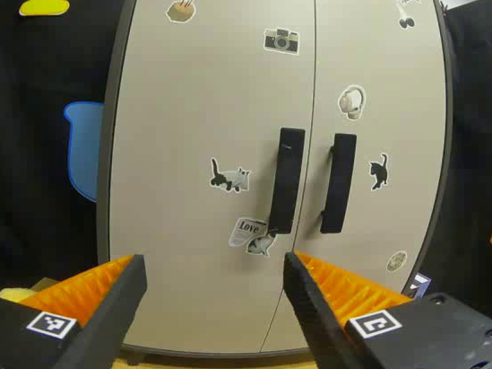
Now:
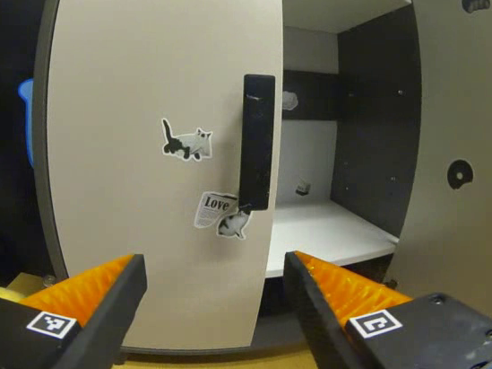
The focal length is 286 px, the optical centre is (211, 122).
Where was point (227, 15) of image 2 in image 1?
[268, 73]
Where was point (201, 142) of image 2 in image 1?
[241, 178]
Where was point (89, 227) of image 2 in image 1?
[138, 241]
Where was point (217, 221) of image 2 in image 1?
[247, 241]
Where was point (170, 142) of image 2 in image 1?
[216, 176]
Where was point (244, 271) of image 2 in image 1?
[265, 283]
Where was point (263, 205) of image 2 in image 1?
[287, 230]
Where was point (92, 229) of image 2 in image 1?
[140, 243]
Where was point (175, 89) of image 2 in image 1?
[223, 133]
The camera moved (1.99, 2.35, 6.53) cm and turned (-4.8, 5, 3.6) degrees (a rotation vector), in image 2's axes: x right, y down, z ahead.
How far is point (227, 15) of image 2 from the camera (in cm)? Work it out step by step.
In image 1: (268, 73)
Lens distortion: too large to triangulate
Depth by eye ≈ 28.0 cm
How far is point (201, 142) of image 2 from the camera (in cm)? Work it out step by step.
In image 1: (241, 178)
Lens distortion: too large to triangulate
Depth by eye ≈ 28.5 cm
